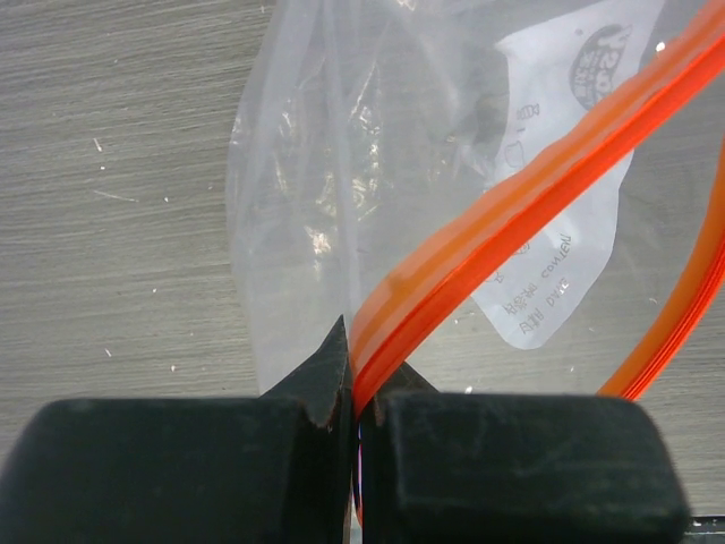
Input: Let me know the depth of point (x=23, y=141). Use a full sentence.
Output: Along the camera's viewing axis, point (x=23, y=141) is 343 mm out.
Input: Find the depth of point (x=79, y=137). Use a full sentence.
Output: Relative to the camera, point (x=79, y=137) sits at a depth of 339 mm.
Input: Depth estimate for point (x=549, y=93), please. Use a full sentence.
Output: The camera sees point (x=549, y=93) at a depth of 314 mm.
Input: What's the z-distance of the bag seen at (x=330, y=170) from the camera? Use a full sentence.
Output: Measured from the camera, the bag seen at (x=330, y=170) is 331 mm away.
Input: From this vantage point, how far off is point (x=384, y=240)? Use a full sentence.
Output: From where the picture was taken, point (x=384, y=240) is about 337 mm away.
